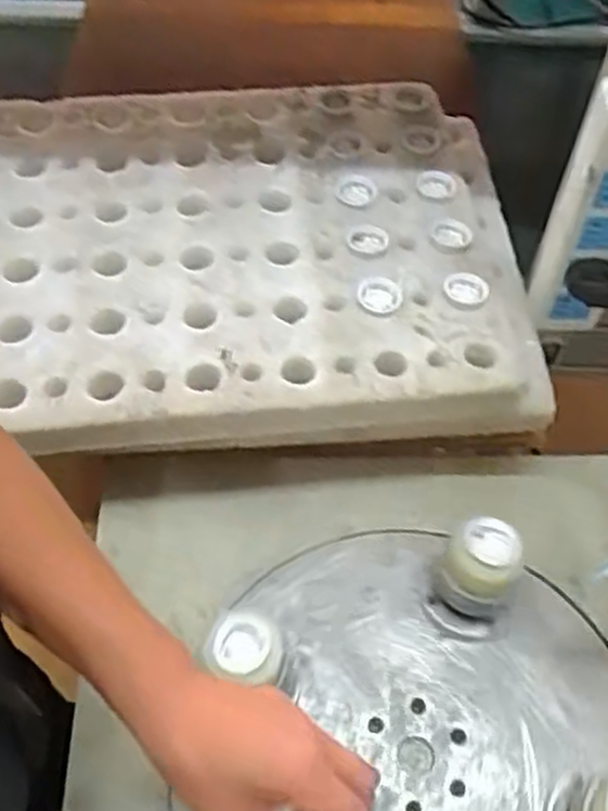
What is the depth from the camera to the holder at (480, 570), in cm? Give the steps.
Edge pixels: (502, 520), (447, 630)
Physical size across the line of sight ≈ 9.2 cm
Size in pixels = √((502 - 447)² + (630 - 520)²) = 123 px
Focal length ≈ 820 px
Depth = focal length · physical size / size in pixels = 820 · 9.2 / 123 = 61.3 cm
